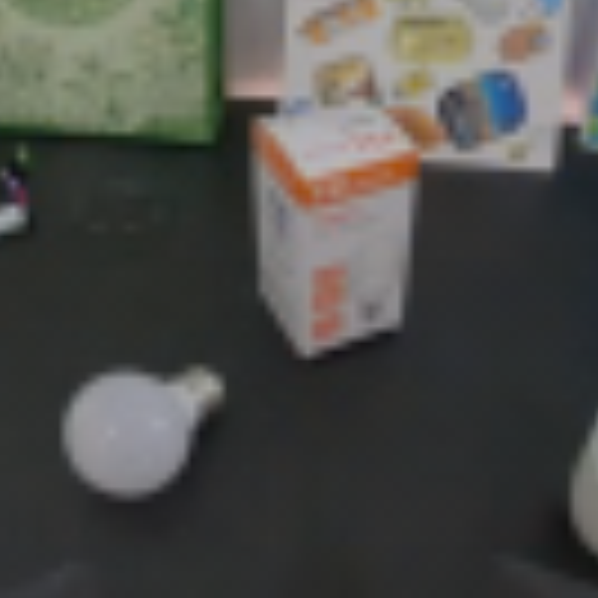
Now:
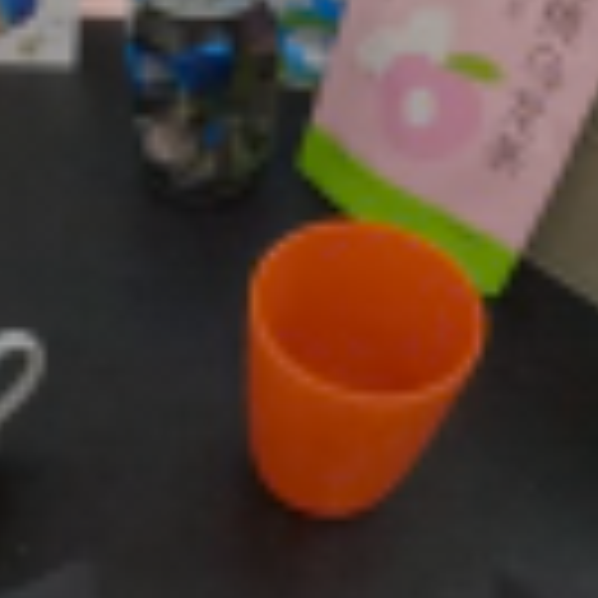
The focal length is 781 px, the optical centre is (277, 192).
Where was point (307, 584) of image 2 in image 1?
out of view
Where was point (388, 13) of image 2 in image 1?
out of view
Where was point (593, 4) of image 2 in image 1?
out of view
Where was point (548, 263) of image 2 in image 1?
out of view
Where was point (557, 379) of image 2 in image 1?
out of view
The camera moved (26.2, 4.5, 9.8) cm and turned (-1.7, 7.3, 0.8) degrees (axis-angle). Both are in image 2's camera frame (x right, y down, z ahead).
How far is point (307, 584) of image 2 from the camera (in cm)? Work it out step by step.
Same point in image 1: out of view, so can't triangulate
Estimated depth ≈ 24.8 cm
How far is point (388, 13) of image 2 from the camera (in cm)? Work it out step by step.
Same point in image 1: out of view, so can't triangulate
Estimated depth ≈ 35.8 cm
